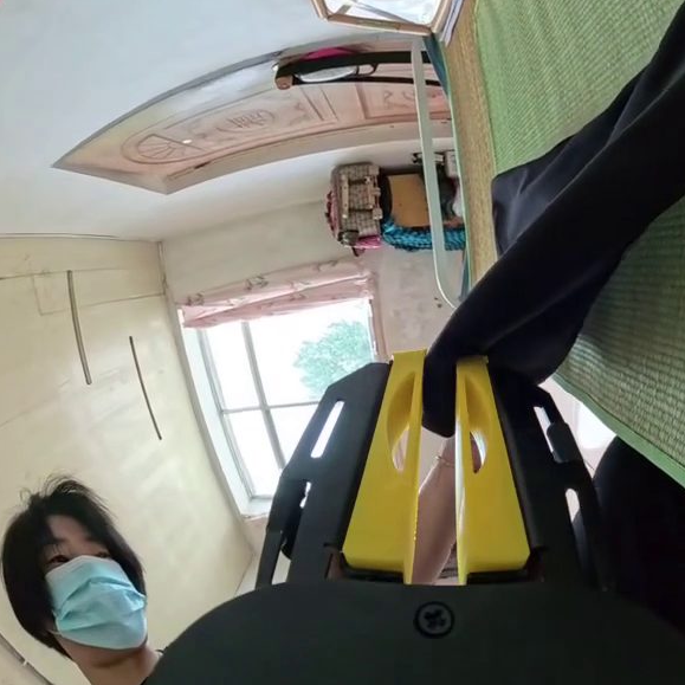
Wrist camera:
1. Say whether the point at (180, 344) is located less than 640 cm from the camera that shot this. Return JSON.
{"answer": true}
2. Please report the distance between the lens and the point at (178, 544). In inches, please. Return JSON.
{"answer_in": 116.7}
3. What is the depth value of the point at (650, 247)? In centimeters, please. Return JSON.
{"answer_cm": 16.8}
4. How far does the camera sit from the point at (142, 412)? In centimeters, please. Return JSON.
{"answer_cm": 300.0}
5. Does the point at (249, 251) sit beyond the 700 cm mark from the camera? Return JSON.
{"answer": false}
